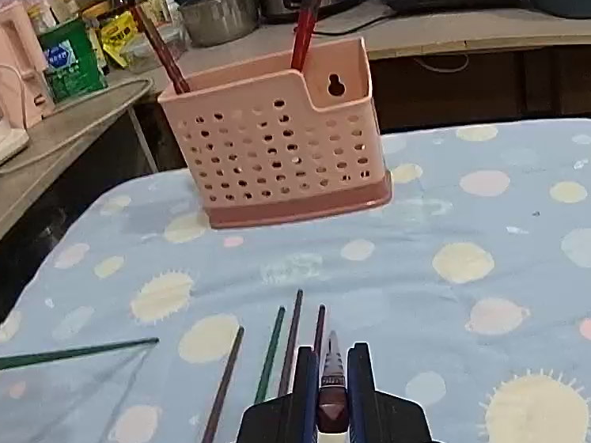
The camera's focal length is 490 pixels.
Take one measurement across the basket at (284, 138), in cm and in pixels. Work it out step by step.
True size ≈ 16.0 cm
Opposite edges: (258, 57), (291, 220)
Apparent size = √((291 − 258)² + (220 − 57)²) = 166 px
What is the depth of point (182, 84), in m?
0.444
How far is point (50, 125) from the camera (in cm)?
78.2
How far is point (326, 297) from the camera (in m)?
0.373
